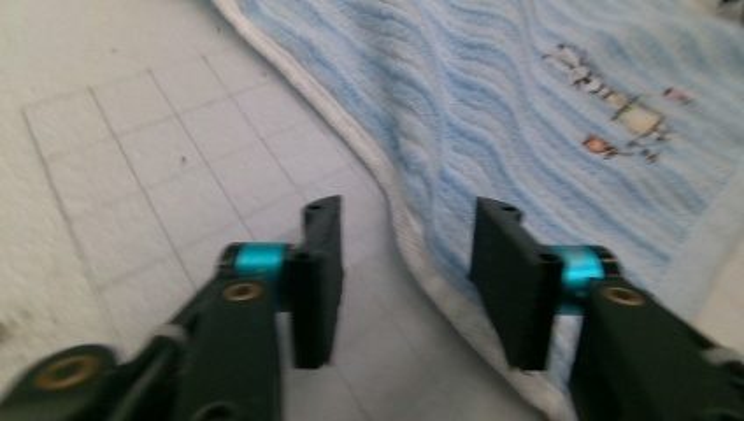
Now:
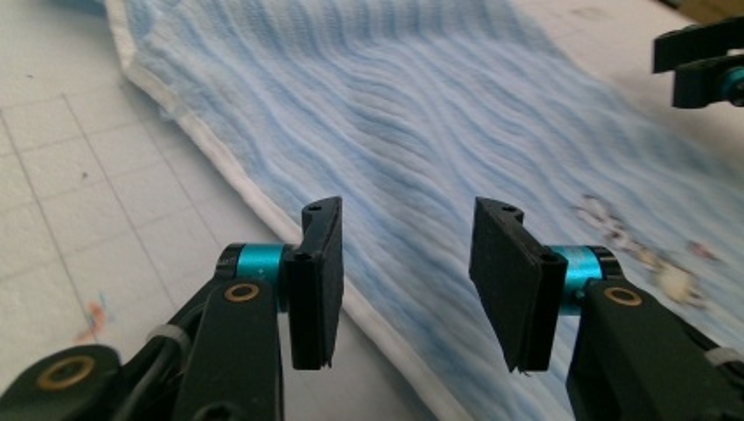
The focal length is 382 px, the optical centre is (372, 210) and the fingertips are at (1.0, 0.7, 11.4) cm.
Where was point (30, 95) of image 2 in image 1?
[117, 72]
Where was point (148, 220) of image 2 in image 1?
[254, 210]
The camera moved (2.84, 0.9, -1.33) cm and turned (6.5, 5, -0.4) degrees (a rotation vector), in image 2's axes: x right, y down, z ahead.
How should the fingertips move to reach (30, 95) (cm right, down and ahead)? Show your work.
Same point in image 1: (117, 72)
Lens distortion: small
Corrected for the turn = (117, 72) rotated by (-6.5, -5, 0.4) degrees = (77, 110)
Shift in x = 77 − 30 = 47 px
Pixels from centre = 77 − 372 = -295 px
Depth = (focal length × move right − pixels from centre × move ahead) / shift = (382 × 2.84 − (-295) × (-1.33)) / 47 = (1084.88 − 392.35) / 47 = 692.53 / 47 = 14.7 cm
Right of the camera = (x − centre x) × depth / focal length = (30 − 372) × 14.7 / 382 = -13.2 cm
Down from the camera = (y − centre y) × depth / focal length = (95 − 210) × 14.7 / 382 = -4.4 cm
Offset = (right, down, depth) − fingertips = (-13.2, -4.4, 14.7) − (1.0, 0.7, 11.4) = (-14.2, -5.1, 3.3) cm
Between the fingers? no
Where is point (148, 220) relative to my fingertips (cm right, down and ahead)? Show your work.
Same point in image 1: (254, 210)
Lens distortion: small
Corrected for the turn = (254, 210) rotated by (-6.5, -5, 0.4) degrees = (215, 253)
Shift in x = 215 − 148 = 67 px
Pixels from centre = 215 − 372 = -157 px
Depth = (focal length × move right − pixels from centre × move ahead) / shift = (382 × 2.84 − (-157) × (-1.33)) / 67 = (1084.88 − 208.81) / 67 = 876.07 / 67 = 13.1 cm
Right of the camera = (x − centre x) × depth / focal length = (148 − 372) × 13.1 / 382 = -7.7 cm
Down from the camera = (y − centre y) × depth / focal length = (220 − 210) × 13.1 / 382 = 0.3 cm
Offset = (right, down, depth) − fingertips = (-7.7, 0.3, 13.1) − (1.0, 0.7, 11.4) = (-8.7, -0.4, 1.7) cm
Between the fingers? no
